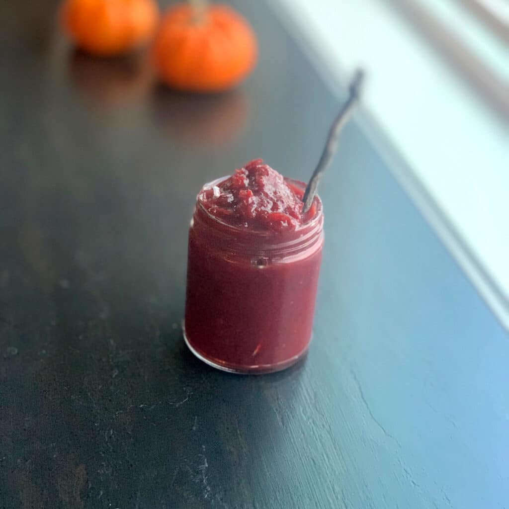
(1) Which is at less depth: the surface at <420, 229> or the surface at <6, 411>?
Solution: the surface at <6, 411>
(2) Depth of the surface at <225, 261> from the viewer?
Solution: 22.1 inches
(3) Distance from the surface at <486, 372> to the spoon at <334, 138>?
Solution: 6.4 inches
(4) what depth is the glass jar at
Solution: 22.2 inches
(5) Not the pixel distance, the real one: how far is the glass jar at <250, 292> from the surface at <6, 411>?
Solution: 5.5 inches
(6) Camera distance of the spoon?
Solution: 22.0 inches
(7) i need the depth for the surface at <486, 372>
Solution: 23.9 inches
